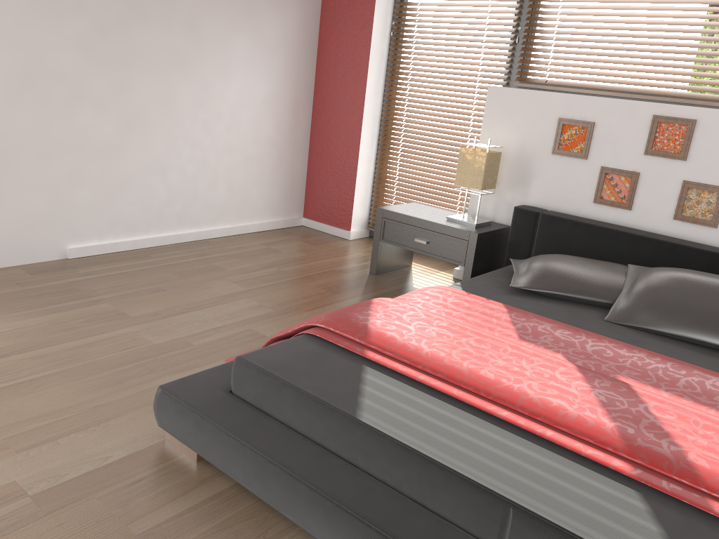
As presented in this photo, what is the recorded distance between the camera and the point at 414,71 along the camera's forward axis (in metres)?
4.37

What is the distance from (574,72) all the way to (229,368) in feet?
8.94

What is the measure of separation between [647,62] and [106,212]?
124 inches

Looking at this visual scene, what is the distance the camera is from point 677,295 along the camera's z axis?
8.13 feet

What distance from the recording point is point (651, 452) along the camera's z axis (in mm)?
1513

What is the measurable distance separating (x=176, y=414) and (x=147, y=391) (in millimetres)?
440

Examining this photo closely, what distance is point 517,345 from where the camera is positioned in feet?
6.80

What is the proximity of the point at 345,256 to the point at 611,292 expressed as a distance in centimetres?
194

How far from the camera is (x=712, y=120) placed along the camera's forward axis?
117 inches

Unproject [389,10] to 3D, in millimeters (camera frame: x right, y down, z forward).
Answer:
(208, -1803, 4339)

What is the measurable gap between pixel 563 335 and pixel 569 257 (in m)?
0.77

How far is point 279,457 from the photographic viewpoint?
161 cm

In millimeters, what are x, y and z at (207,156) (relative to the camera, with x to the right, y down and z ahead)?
(-999, -745, 4091)

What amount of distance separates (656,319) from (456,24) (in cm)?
252

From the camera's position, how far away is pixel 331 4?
4.45 m

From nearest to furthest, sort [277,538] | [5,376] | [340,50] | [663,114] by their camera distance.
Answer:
[277,538] < [5,376] < [663,114] < [340,50]

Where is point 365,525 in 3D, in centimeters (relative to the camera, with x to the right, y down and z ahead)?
(1, 58, 142)

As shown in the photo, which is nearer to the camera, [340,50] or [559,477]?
[559,477]

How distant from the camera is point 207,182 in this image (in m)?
4.15

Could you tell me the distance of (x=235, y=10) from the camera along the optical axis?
3.96m

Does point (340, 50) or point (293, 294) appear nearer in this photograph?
point (293, 294)

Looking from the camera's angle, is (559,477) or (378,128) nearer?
(559,477)

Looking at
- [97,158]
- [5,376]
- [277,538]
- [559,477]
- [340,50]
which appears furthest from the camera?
[340,50]
